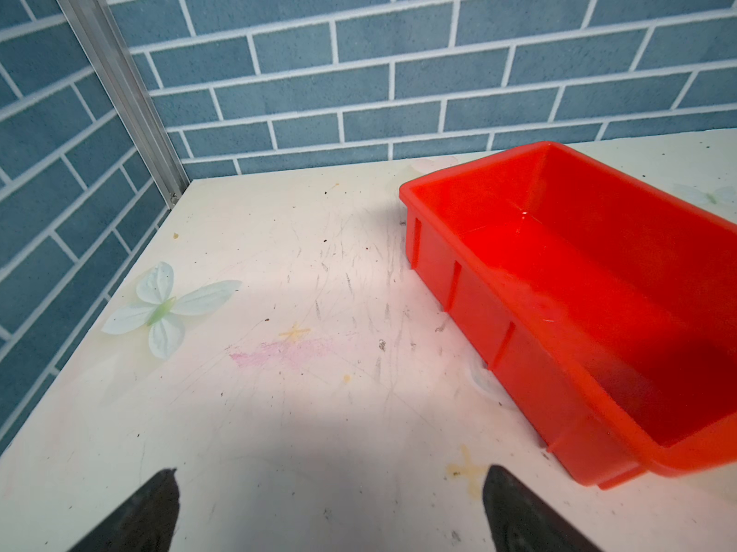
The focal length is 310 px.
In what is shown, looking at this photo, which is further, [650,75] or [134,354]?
[650,75]

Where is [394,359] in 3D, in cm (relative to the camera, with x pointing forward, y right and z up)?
(21.1, 1.6, -5.4)

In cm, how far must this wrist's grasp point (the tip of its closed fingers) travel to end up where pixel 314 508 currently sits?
8.5

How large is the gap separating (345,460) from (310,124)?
0.37 metres

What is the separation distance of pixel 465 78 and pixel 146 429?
0.43 m

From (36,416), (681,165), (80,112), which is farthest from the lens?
(681,165)

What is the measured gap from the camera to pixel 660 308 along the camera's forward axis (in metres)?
0.23

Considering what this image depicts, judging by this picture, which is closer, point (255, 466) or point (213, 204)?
point (255, 466)

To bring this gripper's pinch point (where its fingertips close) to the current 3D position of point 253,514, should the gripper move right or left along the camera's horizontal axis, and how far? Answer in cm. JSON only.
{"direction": "left", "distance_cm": 4.8}

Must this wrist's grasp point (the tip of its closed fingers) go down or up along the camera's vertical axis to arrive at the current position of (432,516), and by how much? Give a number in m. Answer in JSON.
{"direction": "down", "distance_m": 0.054}

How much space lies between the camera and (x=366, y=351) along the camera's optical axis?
0.22 m

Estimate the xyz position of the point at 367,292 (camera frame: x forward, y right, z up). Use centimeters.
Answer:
(25.5, -0.2, -1.4)

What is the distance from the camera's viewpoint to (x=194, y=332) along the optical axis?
0.24m

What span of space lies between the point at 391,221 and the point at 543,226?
0.13m

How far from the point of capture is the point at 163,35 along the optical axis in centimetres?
33.4

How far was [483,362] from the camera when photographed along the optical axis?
208 millimetres

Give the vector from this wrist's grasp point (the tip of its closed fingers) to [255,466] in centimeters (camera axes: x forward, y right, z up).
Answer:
(7.5, -5.2, -4.6)

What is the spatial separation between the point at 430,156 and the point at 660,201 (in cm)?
25.5

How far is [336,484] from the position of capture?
160 millimetres

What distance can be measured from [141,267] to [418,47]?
1.200 ft

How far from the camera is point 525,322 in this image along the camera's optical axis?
0.15 metres

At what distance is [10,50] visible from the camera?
9.51 inches

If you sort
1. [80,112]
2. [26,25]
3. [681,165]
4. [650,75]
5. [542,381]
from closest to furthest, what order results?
1. [542,381]
2. [26,25]
3. [80,112]
4. [681,165]
5. [650,75]

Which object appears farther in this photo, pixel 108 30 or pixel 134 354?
pixel 108 30

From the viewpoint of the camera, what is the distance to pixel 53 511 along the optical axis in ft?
0.48

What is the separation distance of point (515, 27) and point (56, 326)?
525mm

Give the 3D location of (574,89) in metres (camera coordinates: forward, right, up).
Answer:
(0.381, 0.220, 0.189)
